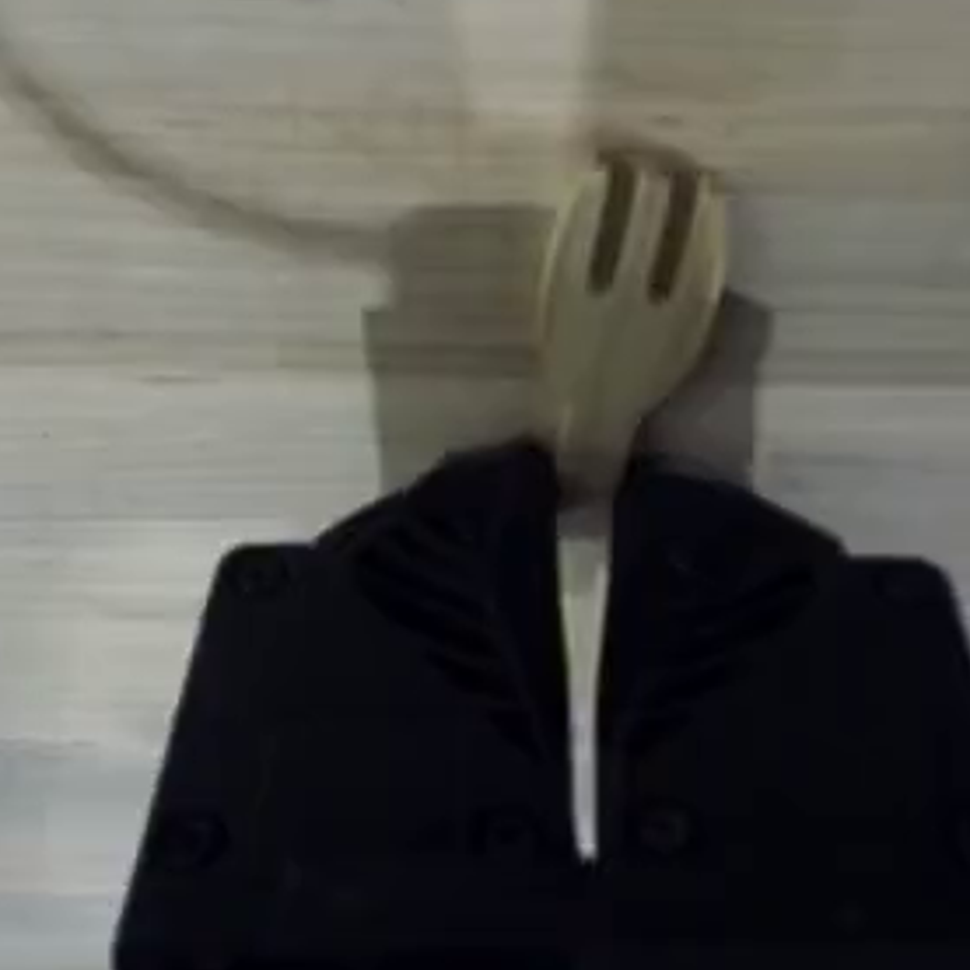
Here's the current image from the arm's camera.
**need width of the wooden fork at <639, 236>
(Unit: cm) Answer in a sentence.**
Edge to edge, the wooden fork at <639, 236> spans 2.4 cm.

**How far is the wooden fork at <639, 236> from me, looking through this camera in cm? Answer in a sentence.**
The camera sees the wooden fork at <639, 236> at a depth of 17.8 cm.

